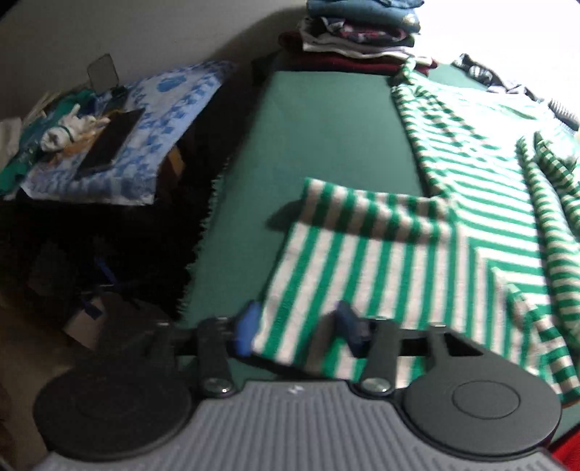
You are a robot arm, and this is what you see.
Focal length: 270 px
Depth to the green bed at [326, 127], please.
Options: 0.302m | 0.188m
0.302m
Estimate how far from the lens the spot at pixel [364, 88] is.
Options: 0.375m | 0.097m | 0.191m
0.375m
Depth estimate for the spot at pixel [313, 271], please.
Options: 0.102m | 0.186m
0.186m
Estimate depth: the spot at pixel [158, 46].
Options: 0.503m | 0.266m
0.503m
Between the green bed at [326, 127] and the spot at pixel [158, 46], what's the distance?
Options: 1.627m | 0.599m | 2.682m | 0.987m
0.599m
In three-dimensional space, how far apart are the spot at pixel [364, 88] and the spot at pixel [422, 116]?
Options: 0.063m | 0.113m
0.113m
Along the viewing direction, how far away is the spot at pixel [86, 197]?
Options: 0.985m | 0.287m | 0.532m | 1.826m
0.287m
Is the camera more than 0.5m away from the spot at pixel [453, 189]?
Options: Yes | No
No
